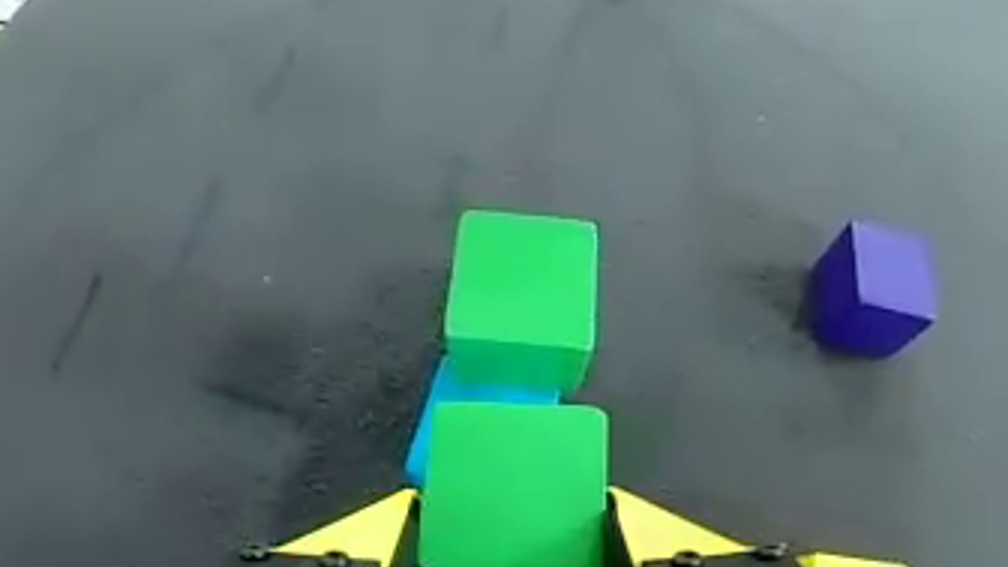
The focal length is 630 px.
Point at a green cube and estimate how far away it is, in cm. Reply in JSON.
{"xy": [517, 472], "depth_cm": 10.4}
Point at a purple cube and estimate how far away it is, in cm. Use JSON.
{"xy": [871, 292], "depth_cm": 16.6}
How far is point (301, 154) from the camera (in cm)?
22.3
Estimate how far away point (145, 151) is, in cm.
22.3
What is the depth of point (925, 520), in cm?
15.9
